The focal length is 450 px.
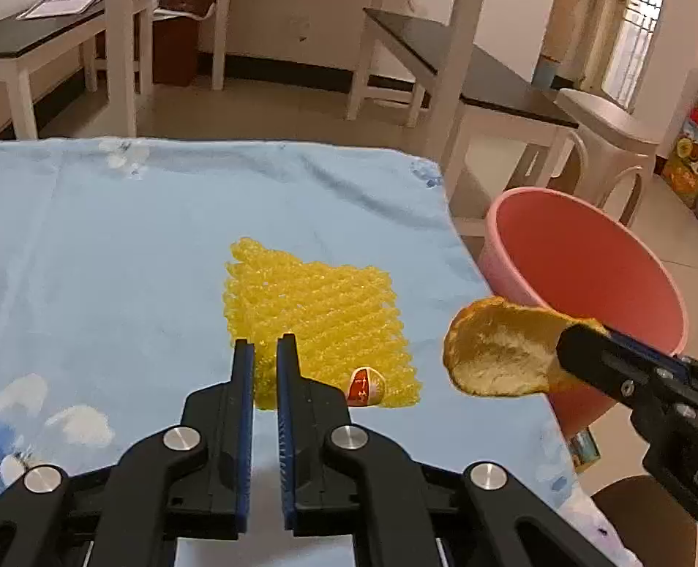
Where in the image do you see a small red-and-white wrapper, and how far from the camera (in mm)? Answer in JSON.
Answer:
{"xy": [366, 385], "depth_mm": 151}

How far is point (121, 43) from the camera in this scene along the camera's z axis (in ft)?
2.076

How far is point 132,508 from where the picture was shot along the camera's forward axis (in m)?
0.059

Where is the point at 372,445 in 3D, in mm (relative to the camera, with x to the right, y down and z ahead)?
(5, 31, 82)

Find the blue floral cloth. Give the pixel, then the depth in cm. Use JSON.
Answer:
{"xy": [43, 265], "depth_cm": 26.6}

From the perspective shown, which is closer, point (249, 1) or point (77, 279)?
point (77, 279)

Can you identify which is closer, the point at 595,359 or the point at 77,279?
the point at 595,359

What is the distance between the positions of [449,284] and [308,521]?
0.937 feet

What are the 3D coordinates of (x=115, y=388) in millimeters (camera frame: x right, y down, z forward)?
(-128, 62, 224)

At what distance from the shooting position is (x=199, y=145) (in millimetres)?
387

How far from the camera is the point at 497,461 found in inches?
9.53

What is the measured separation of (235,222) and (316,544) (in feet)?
0.811

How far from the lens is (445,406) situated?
265 millimetres

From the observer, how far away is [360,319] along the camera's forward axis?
6.38 inches

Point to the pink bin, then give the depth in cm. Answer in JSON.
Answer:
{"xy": [592, 265], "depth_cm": 44.3}

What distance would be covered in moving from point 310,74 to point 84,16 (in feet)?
3.620

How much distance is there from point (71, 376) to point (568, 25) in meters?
3.651

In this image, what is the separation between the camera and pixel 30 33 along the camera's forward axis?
73.8 centimetres

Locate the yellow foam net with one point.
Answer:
(314, 309)

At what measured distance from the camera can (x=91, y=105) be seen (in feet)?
4.634
